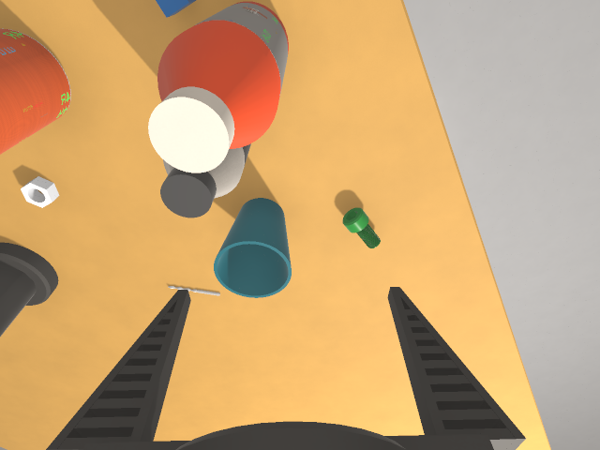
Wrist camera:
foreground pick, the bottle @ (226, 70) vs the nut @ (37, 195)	the bottle
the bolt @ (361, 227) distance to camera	14.1 inches
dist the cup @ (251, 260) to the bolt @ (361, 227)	4.6 inches
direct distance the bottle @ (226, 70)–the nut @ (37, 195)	12.7 inches
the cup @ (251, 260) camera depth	14.3 inches
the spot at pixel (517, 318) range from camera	63.6 inches
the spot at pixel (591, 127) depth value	42.6 inches
